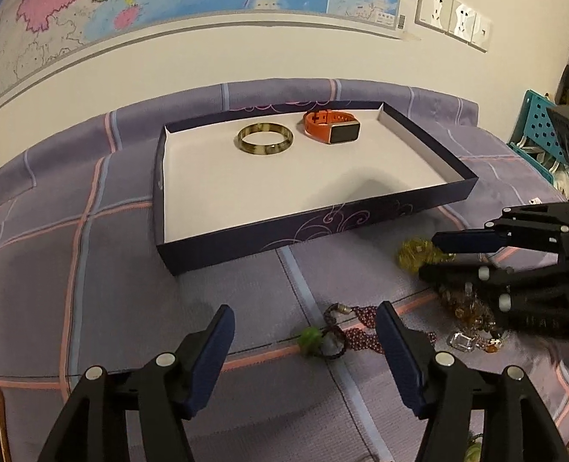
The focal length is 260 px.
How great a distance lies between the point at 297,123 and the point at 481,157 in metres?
0.295

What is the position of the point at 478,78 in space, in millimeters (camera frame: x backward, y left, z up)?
(-426, -461, 383)

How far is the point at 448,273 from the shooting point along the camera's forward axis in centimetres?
14.3

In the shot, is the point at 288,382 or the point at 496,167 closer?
the point at 288,382

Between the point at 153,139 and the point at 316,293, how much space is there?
287mm

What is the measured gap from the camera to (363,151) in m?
0.281

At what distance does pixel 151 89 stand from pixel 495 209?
1.551 ft

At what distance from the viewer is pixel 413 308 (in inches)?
6.01

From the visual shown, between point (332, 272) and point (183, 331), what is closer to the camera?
point (183, 331)

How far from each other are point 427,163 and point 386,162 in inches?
2.43

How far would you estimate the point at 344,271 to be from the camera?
174mm

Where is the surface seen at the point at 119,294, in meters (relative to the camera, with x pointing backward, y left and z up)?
(-0.152, 0.116, -0.042)

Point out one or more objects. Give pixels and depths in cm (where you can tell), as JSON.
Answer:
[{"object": "dark tray", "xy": [388, 214], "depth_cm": 20.1}, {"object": "orange watch", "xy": [331, 127], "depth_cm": 26.9}, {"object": "mottled bangle", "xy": [265, 141]}, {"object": "garnet bead necklace", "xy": [357, 329]}]

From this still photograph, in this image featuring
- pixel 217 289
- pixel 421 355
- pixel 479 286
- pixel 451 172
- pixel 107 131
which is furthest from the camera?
pixel 107 131

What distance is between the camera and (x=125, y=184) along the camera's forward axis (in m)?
0.232

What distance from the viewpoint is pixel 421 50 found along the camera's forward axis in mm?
361

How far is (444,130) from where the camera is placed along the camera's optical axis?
358 millimetres

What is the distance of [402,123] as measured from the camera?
0.308m
